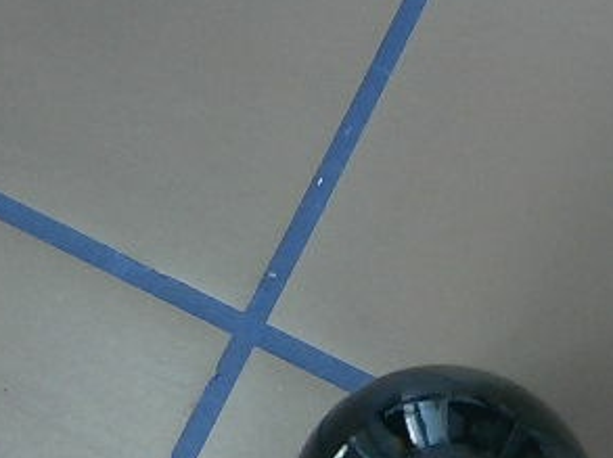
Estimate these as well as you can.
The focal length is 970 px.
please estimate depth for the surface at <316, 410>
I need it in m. 0.388
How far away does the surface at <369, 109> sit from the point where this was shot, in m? 0.408
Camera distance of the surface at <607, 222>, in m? 0.384
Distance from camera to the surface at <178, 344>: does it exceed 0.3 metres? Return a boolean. true
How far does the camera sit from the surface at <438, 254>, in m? 0.393
